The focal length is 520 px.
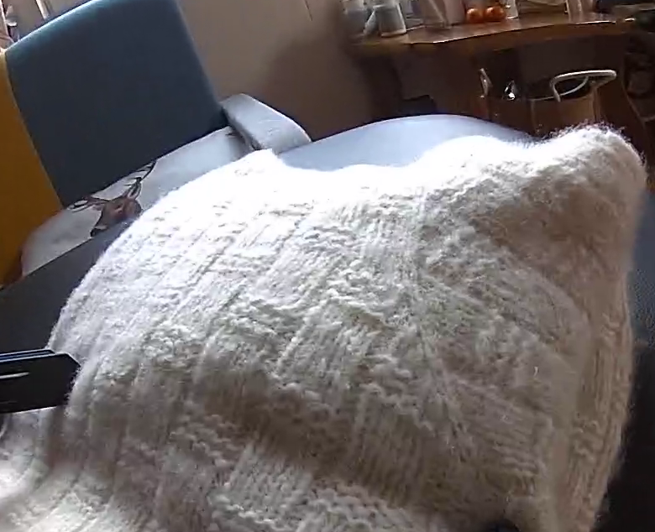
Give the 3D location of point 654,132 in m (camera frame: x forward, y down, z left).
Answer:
(1.110, -0.395, -0.816)

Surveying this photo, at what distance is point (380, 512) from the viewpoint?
4.25 inches

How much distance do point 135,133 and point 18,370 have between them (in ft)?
3.13

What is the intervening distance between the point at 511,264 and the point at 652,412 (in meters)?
0.12

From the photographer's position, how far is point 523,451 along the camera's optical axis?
107mm

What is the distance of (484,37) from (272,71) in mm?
593

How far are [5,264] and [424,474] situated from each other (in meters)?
1.16

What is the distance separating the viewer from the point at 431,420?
111mm

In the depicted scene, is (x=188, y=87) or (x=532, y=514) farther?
(x=188, y=87)

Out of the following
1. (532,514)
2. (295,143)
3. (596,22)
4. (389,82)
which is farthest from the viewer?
(389,82)

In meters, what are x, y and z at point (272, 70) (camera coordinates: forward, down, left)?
(1.306, -0.527, 0.144)

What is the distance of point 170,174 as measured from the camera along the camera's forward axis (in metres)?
0.90

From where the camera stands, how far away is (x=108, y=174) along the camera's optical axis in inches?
39.64

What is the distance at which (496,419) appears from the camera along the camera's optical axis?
0.11 metres

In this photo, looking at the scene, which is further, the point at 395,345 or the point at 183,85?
the point at 183,85

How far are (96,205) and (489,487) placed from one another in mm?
954

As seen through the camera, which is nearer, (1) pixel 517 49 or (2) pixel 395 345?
(2) pixel 395 345

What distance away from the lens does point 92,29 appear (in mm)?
931

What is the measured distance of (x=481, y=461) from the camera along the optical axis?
107 millimetres

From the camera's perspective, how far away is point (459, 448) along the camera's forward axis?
0.11m

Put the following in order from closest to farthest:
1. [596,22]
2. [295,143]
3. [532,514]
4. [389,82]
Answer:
[532,514]
[295,143]
[596,22]
[389,82]

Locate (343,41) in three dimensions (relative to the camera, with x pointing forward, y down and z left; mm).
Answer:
(1314, -618, -38)

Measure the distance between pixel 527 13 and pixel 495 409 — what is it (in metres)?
1.24
